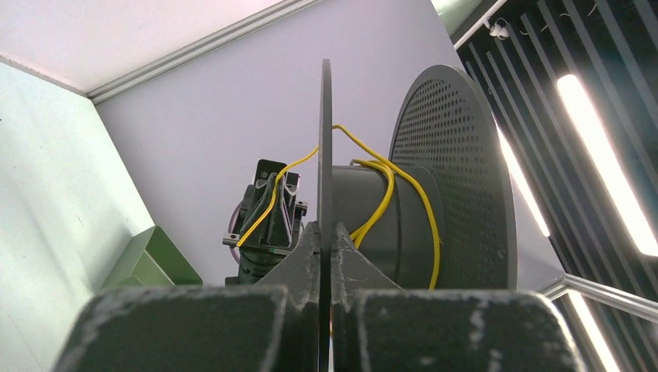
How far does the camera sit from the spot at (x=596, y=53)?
Approx. 1.712 meters.
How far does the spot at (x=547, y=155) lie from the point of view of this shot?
Approx. 2.412 meters.
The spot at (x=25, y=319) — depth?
Approx. 0.402 meters.
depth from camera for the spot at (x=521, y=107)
Approx. 2.428 meters.
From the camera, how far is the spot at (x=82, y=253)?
Approx. 0.541 meters.
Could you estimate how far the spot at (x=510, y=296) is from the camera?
Approx. 0.034 meters.
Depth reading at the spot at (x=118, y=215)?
Approx. 0.690 meters.
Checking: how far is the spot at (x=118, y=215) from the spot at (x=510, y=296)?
Approx. 0.805 meters.
